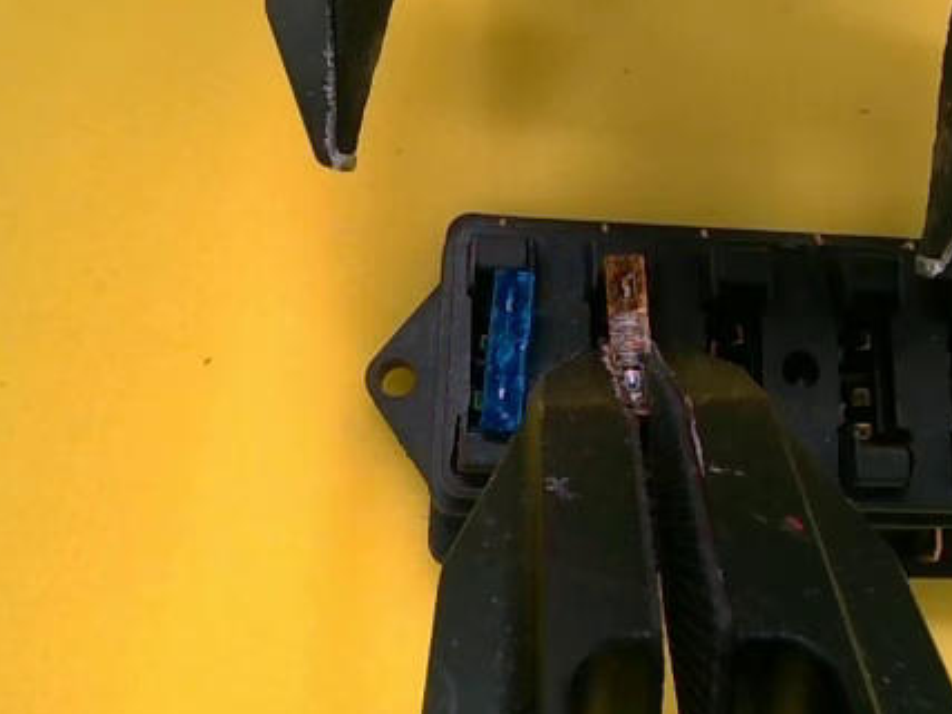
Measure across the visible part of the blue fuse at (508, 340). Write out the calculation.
Actual span: about 2.3 cm
Opposite edges: (498, 439), (516, 268)
Span in the image = sqrt((516 - 498)^2 + (439 - 268)^2) = 172 px
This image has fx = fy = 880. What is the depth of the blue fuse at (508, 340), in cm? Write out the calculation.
Distance from the camera = focal length * actual span / span in the image = 880 * 2.3 / 172 = 11.8 cm
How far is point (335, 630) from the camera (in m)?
0.12
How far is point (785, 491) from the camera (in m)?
0.07
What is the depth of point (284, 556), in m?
0.12
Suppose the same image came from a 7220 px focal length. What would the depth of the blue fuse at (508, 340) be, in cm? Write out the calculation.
Distance from the camera = focal length * actual span / span in the image = 7220 * 2.3 / 172 = 96.5 cm
